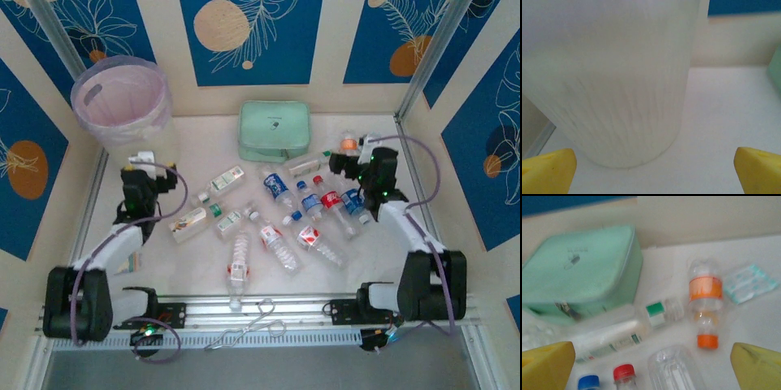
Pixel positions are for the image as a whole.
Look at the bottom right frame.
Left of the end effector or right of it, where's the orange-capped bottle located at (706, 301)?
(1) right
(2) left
1

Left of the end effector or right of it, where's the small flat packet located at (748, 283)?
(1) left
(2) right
2

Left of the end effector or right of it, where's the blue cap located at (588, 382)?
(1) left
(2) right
1

